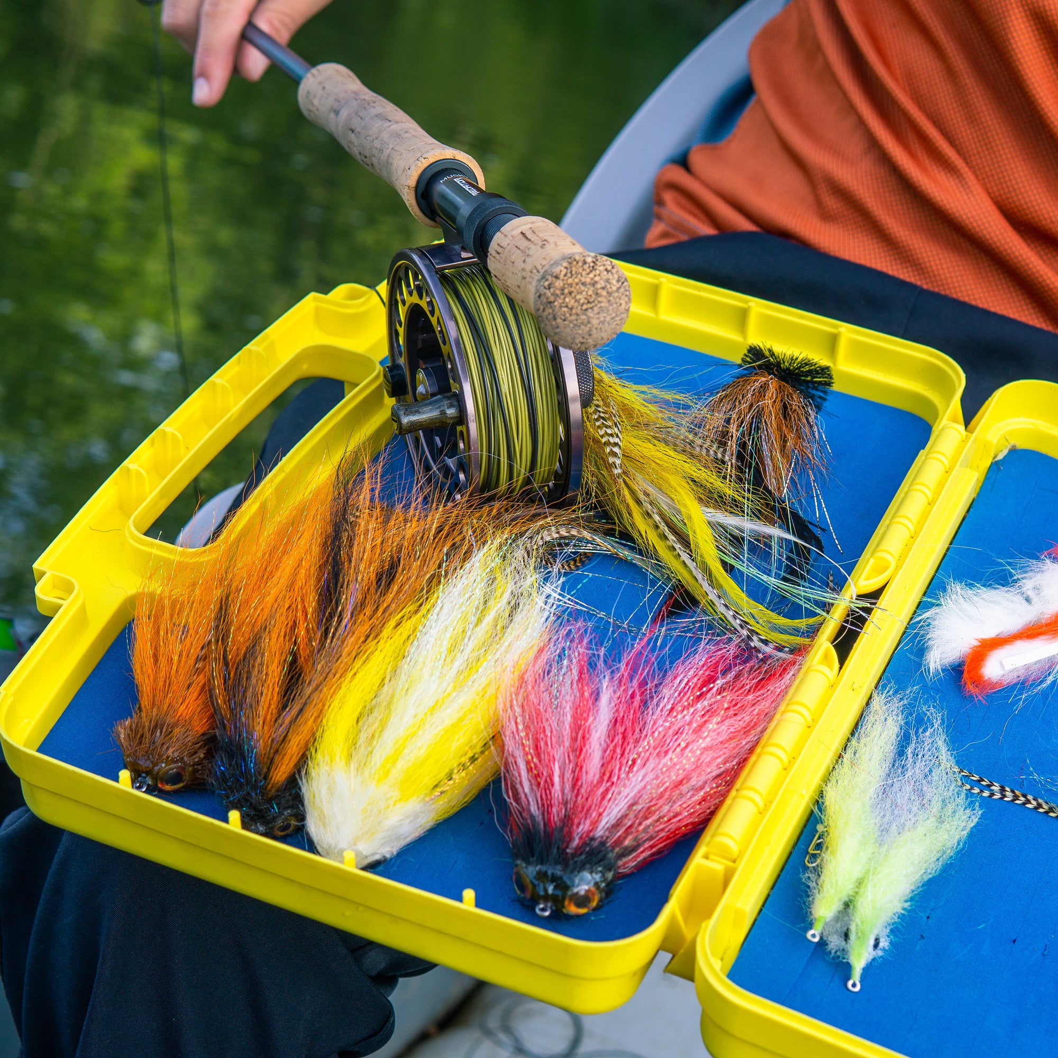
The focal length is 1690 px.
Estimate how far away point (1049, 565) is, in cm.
75.1
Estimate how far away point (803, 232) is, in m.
0.950
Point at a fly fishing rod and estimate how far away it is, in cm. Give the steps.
Pixel: (471, 306)
Edges: (251, 22), (568, 496)
Size in the image = sqrt((568 - 251)**2 + (496 - 22)**2) = 570 px
Real size ~ 24.3 cm
Depth = focal length * real size / size in the image = 1690 * 24.3 / 570 = 72.0 cm
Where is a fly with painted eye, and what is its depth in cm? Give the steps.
Pixel: (621, 759)
Edges: (513, 859), (744, 649)
Size in the image = sqrt((744 - 513)**2 + (859 - 649)**2) = 312 px
Real size ~ 11.8 cm
Depth = focal length * real size / size in the image = 1690 * 11.8 / 312 = 63.9 cm
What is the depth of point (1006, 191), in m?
0.896
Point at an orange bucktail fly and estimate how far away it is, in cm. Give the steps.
Pixel: (346, 625)
Edges: (219, 790), (428, 498)
Size in the image = sqrt((428 - 219)**2 + (790 - 498)**2) = 359 px
Real size ~ 14.4 cm
Depth = focal length * real size / size in the image = 1690 * 14.4 / 359 = 67.8 cm
